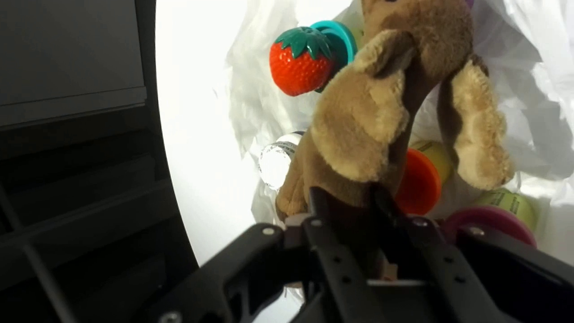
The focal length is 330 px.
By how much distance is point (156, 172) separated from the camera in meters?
1.997

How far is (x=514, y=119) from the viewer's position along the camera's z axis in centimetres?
20.8

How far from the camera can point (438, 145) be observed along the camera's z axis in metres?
0.242

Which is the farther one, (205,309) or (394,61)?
(394,61)

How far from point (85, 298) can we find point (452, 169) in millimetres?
1286

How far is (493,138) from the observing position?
133 mm

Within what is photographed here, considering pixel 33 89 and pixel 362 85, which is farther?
pixel 33 89

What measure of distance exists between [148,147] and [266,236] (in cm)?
211.1

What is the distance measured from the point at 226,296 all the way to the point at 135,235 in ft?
4.385

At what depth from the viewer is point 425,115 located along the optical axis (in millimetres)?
246

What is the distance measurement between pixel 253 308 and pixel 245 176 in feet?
1.122

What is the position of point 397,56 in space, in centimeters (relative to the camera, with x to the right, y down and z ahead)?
(4.3, -4.2, 12.9)

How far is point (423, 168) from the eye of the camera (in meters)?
0.213

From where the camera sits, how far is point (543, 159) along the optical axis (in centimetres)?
20.4

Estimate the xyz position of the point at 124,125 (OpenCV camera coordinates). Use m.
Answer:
(-1.035, -0.238, 2.086)

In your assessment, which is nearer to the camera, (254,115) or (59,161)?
(254,115)

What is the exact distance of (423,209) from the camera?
22.0cm

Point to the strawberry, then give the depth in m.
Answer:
(297, 65), 0.210 m
